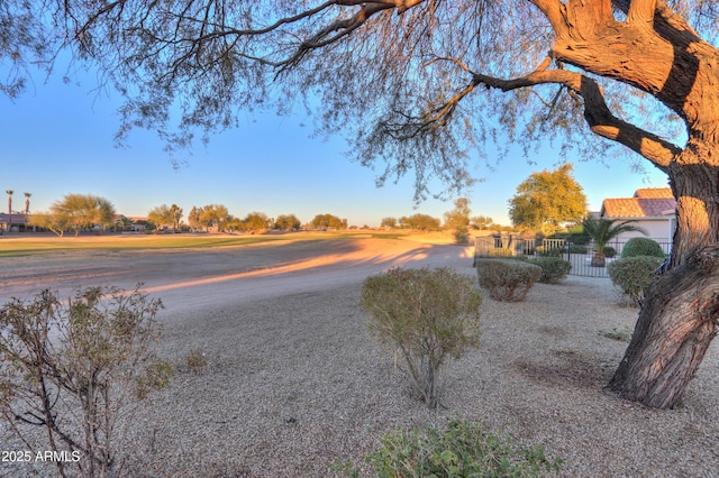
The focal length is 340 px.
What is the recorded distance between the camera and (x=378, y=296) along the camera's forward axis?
3.33m

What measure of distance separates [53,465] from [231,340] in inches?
121

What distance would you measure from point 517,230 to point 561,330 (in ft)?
107

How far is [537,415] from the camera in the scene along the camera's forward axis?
295 cm

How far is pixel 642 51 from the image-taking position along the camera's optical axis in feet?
9.53

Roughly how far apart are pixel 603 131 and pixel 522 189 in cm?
3042

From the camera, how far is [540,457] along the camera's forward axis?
1.29m

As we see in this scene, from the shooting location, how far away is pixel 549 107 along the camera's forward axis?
634 cm

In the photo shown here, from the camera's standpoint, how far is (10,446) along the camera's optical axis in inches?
103

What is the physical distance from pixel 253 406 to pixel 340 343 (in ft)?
6.97

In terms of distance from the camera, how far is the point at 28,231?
64562mm

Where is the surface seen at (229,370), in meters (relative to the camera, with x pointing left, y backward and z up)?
(1.59, -4.16, -1.62)

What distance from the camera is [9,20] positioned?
3770 mm

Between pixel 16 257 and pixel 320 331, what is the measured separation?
26.0 m

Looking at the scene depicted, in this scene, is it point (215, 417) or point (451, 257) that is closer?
point (215, 417)

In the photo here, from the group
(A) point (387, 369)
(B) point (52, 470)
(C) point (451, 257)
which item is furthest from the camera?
(C) point (451, 257)

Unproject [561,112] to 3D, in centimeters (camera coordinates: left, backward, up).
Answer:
(-387, -650, 242)

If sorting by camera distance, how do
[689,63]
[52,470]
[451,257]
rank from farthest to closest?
[451,257]
[689,63]
[52,470]

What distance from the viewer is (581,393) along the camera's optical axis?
338cm

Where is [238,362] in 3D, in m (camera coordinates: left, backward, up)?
(1.58, -4.44, -1.63)

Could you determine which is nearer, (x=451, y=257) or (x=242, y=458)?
(x=242, y=458)

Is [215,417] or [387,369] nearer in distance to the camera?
[215,417]

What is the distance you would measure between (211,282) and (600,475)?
15.0 m
